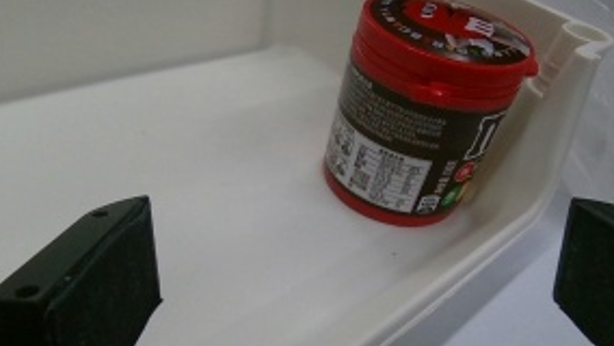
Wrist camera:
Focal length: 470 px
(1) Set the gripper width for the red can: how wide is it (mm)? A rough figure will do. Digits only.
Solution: 61
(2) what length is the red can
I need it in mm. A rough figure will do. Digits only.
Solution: 90
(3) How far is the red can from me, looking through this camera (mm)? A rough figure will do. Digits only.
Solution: 153
